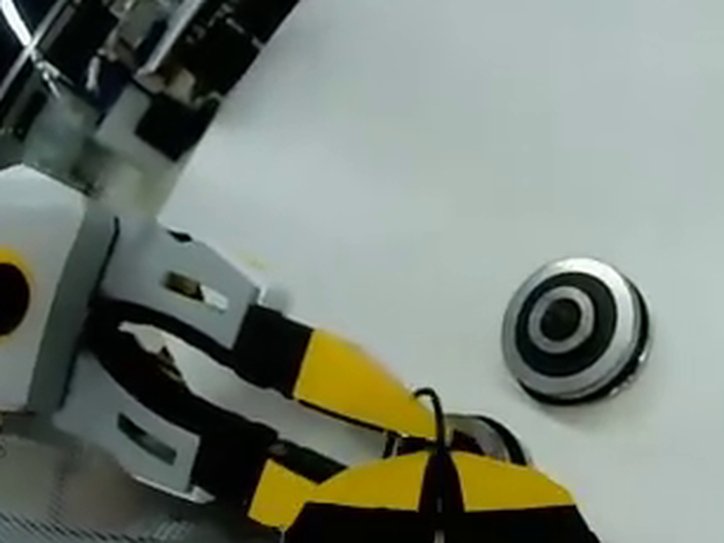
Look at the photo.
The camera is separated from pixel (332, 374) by 138 mm.
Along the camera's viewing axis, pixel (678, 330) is 119 mm out.
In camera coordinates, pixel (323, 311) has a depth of 241 mm.
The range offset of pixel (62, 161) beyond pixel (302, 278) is 4232 mm.
